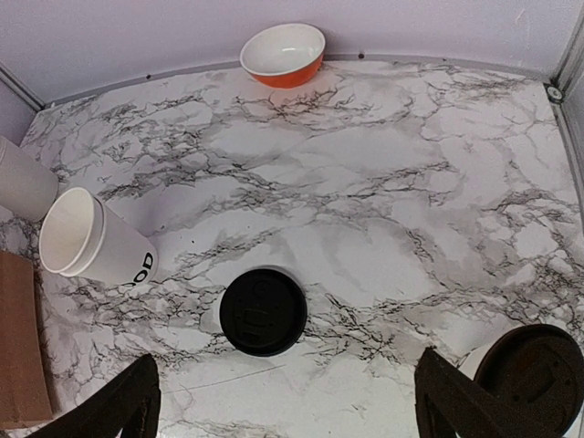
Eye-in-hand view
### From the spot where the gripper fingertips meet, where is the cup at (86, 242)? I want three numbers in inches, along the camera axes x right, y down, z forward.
(-6.8, -1.2, 5.7)

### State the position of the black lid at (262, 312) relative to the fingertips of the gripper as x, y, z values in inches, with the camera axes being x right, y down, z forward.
(-0.9, 1.6, 7.8)

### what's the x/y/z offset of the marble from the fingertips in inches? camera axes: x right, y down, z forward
(5.2, -3.3, 9.1)

